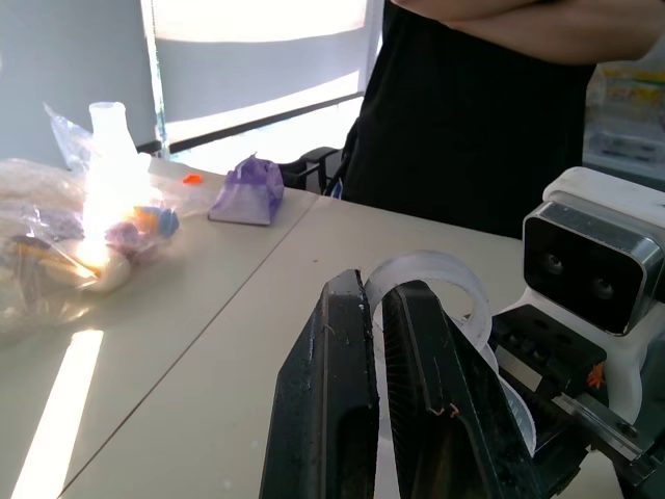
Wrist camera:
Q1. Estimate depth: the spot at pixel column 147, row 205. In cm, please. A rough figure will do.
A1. around 49 centimeters

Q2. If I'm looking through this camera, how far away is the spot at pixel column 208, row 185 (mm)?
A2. around 624 millimeters

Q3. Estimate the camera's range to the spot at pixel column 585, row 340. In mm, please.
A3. around 153 millimeters

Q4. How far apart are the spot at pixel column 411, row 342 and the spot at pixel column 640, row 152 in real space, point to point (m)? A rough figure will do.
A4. around 1.52 meters

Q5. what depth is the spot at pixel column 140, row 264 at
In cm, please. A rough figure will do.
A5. around 47 centimeters

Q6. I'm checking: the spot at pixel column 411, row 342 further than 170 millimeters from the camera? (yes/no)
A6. no

